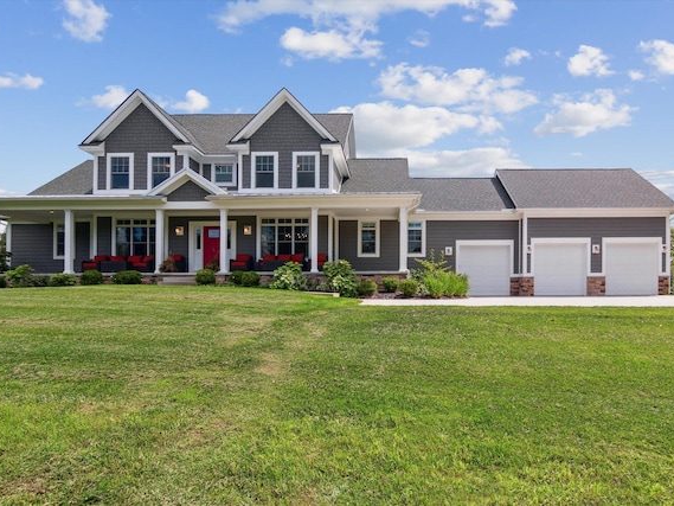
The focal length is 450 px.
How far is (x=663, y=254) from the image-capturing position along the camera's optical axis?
18.9 meters

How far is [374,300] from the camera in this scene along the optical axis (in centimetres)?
1449

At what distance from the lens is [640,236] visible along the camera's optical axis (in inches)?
743

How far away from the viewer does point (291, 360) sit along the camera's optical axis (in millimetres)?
6539

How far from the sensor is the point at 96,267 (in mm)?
18461

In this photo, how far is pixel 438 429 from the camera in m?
4.30

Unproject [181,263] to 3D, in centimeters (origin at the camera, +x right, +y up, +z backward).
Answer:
(-664, -45, -1917)

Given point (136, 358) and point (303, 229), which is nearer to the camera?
point (136, 358)

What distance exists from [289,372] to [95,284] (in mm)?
13857

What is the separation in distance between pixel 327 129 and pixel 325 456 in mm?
18026

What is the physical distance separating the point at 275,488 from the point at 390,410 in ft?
5.71

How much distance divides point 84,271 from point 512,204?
1790 cm

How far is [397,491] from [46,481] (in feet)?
8.64

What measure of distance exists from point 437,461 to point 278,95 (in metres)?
17.1

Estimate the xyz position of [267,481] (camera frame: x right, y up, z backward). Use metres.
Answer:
(-0.53, -1.73, -3.41)

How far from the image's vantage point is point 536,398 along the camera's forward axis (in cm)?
517

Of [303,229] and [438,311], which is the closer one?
[438,311]

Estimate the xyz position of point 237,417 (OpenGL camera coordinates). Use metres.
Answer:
(-1.00, -1.65, -4.52)

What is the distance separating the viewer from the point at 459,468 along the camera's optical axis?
366cm

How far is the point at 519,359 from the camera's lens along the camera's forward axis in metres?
6.72

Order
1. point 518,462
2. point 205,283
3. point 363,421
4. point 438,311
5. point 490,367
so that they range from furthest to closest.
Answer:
point 205,283 > point 438,311 > point 490,367 > point 363,421 > point 518,462

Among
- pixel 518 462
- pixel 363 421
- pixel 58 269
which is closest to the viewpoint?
pixel 518 462
